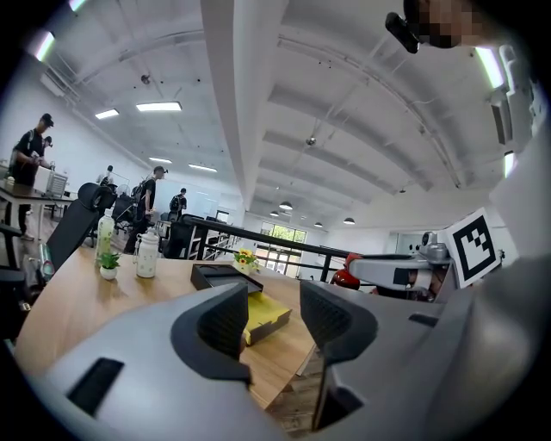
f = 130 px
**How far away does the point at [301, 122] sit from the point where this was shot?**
About 2.60 m

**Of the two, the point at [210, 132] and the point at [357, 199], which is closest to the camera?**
The point at [210, 132]

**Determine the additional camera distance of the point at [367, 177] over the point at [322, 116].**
About 1.71 m

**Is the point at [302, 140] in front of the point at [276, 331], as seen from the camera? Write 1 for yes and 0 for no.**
0

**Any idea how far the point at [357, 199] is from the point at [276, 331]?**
About 6.18 m

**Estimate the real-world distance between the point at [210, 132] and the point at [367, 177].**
About 5.36 m

